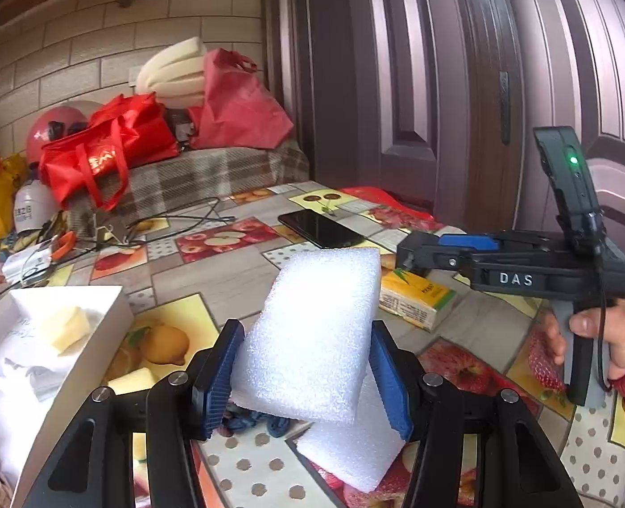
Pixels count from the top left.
> the depth at the white foam block at (316,326)?
103 millimeters
> What's the camera's distance to the white box at (98,299)?
224 millimeters
> camera to the spot at (444,294) distance pls
235 millimeters
> Range to the spot at (474,87)?
389 millimeters
